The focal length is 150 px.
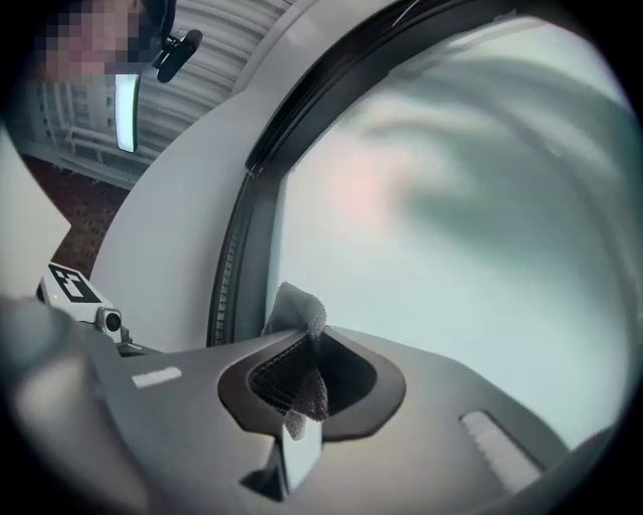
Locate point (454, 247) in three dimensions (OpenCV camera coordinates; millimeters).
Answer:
(93, -5, 85)

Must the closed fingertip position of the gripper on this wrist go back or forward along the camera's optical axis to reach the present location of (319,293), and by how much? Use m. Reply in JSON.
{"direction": "forward", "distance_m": 0.073}

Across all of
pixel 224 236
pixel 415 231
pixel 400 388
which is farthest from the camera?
pixel 224 236

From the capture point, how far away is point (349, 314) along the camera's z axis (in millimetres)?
140

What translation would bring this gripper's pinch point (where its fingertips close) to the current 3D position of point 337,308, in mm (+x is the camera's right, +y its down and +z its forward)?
(25, 3, 47)

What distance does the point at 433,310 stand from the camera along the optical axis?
0.284ft

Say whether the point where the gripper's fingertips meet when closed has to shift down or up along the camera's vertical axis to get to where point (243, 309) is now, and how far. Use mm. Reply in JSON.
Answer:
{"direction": "down", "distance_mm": 47}

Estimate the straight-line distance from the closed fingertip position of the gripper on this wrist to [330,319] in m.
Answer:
0.056

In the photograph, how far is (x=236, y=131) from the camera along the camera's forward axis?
1.698 feet

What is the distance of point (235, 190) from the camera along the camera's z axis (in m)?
0.427

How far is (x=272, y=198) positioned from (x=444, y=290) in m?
0.414

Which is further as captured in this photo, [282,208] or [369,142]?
[282,208]

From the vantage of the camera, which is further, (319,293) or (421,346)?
(319,293)

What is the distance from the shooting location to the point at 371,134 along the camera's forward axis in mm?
177

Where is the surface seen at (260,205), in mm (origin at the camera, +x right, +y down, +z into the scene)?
(-151, -126, 360)

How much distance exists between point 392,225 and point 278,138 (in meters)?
0.364

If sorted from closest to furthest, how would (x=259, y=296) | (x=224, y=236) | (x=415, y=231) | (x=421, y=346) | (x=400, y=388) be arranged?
1. (x=400, y=388)
2. (x=421, y=346)
3. (x=415, y=231)
4. (x=259, y=296)
5. (x=224, y=236)

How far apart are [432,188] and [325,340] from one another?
14.4cm

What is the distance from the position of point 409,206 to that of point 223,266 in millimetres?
307

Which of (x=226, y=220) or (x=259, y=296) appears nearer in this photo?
(x=259, y=296)

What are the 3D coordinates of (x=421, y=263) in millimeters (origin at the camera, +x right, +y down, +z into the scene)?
(76, 6, 102)

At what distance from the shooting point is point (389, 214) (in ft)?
0.436

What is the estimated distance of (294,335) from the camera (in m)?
0.091

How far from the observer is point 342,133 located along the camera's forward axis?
237 mm

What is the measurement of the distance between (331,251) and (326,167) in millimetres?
164

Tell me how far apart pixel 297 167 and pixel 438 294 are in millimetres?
389

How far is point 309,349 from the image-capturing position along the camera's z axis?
93mm
